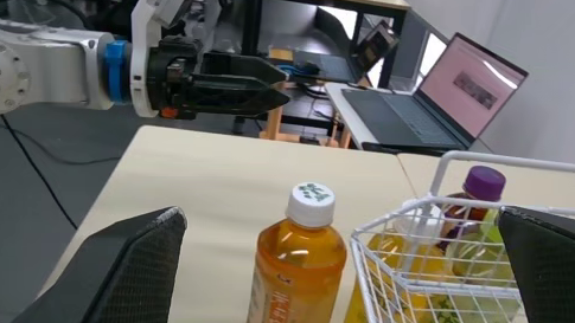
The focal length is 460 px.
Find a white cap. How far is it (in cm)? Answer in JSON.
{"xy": [311, 206], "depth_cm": 31.5}
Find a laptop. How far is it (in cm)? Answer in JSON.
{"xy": [471, 82], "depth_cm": 106.8}
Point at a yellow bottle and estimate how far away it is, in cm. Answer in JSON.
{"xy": [427, 267], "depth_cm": 31.6}
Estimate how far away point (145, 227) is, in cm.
8.1
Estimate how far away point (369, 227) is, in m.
0.233
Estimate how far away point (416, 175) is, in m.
0.699
